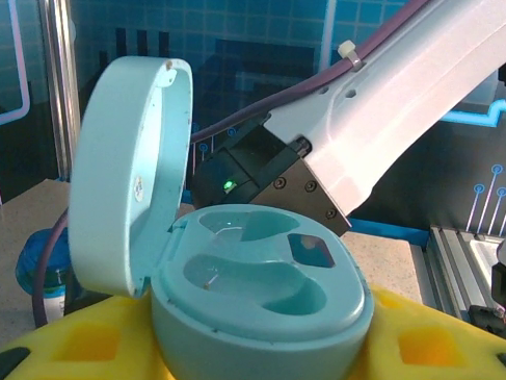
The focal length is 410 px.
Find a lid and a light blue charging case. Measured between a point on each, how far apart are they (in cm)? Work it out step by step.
Lid: at (131, 159), depth ≈ 6.5 cm
Light blue charging case: at (258, 355), depth ≈ 6.0 cm
Difference in the image plane ≈ 3.5 cm
Depth difference = 6.5 - 6.0 = 0.5 cm
Straight-line distance = √(difference in the image plane² + depth difference²) = √(3.5² + 0.5²) = 3.5 cm
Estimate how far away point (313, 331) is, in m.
0.063
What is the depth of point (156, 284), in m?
0.073
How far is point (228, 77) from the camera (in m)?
0.724
